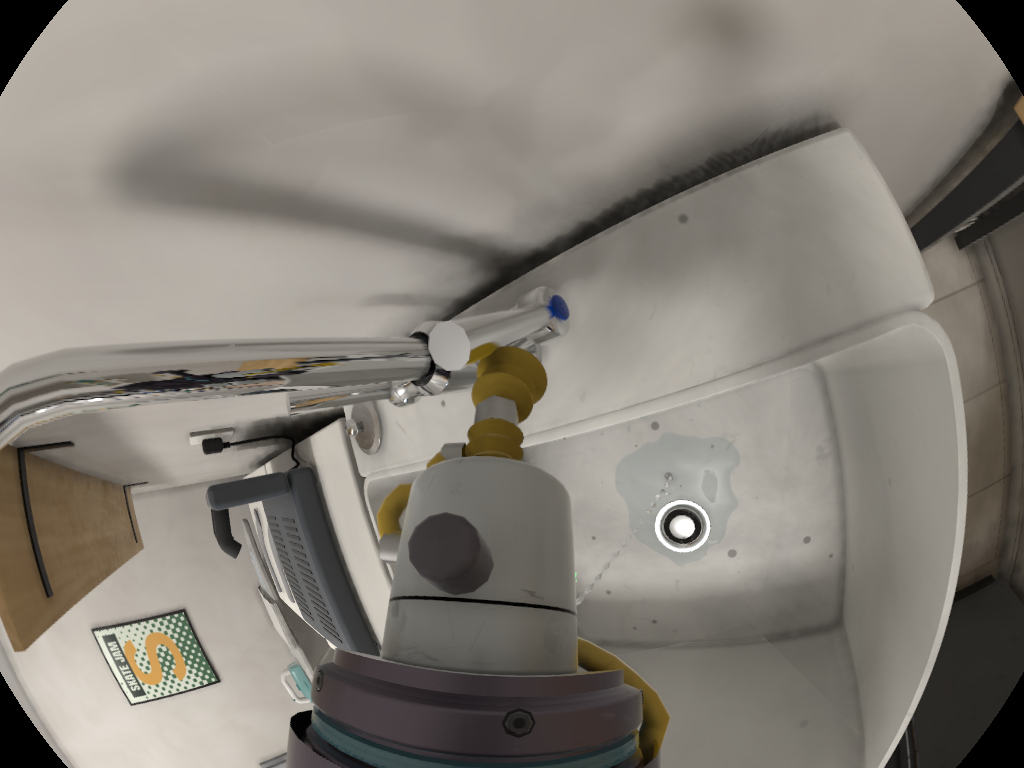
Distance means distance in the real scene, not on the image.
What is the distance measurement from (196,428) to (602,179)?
610mm

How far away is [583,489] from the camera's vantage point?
56.8 cm

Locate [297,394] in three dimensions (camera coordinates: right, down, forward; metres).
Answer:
(-0.131, 0.006, 0.190)

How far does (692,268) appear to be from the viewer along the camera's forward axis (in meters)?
0.172

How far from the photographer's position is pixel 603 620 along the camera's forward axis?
21.76 inches

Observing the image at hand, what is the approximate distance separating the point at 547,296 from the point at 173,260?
7.56 inches

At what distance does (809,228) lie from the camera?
0.128 metres

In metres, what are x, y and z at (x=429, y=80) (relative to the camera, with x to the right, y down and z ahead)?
(-0.028, -0.103, 0.087)

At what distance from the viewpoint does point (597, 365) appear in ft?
0.699

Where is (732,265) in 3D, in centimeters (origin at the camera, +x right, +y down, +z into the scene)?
(11.9, -6.4, 15.8)

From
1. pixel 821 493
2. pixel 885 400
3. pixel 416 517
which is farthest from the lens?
pixel 821 493

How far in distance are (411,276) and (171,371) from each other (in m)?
0.169

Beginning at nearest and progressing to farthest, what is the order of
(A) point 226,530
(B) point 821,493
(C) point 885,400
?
1. (C) point 885,400
2. (B) point 821,493
3. (A) point 226,530

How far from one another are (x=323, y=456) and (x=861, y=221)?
659mm

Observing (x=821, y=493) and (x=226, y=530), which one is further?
(x=226, y=530)

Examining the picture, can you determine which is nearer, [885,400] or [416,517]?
[416,517]

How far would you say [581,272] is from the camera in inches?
8.42

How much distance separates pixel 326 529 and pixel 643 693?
0.598 metres

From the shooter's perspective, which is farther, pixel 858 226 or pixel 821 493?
pixel 821 493

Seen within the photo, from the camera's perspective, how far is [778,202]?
0.445 ft

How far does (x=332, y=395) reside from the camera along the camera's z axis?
205 mm

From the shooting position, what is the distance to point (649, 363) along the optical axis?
0.193m

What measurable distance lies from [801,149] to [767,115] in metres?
0.027
